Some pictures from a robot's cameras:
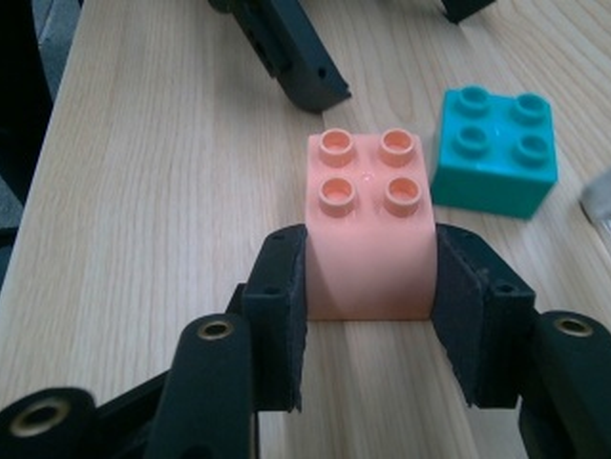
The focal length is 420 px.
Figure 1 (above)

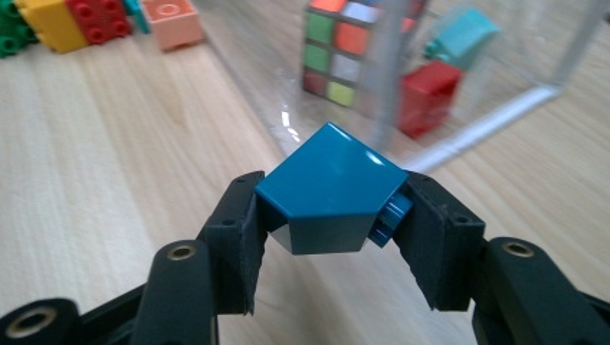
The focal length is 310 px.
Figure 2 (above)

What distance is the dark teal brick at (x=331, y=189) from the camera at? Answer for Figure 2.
About 8.5 cm
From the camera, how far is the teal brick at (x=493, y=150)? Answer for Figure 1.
About 10.9 cm
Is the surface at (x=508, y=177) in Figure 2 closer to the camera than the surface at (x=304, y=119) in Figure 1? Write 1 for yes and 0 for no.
0
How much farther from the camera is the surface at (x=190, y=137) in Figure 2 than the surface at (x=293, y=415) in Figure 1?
8.4 cm
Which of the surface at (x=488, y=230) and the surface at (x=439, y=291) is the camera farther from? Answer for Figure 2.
The surface at (x=488, y=230)
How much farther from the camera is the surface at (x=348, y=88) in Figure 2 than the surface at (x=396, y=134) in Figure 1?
9.2 cm
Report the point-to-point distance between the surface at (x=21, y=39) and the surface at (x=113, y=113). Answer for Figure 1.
About 18.3 cm
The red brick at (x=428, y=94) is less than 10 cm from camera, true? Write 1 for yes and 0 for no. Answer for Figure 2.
0
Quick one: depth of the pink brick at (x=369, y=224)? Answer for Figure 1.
About 8.5 cm
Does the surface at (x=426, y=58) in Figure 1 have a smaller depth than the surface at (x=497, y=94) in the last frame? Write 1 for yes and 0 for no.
1
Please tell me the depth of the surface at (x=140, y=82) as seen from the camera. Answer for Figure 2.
About 20.3 cm
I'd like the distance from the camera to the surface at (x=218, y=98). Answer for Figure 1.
About 15.4 cm
